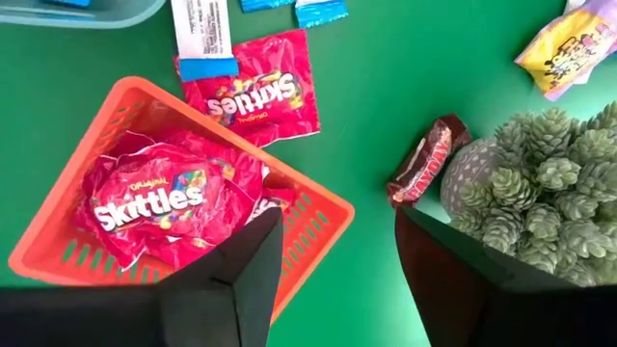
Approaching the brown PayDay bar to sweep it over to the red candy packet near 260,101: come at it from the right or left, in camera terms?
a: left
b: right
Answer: b
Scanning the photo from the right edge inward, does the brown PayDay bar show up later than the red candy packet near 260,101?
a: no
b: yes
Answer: a
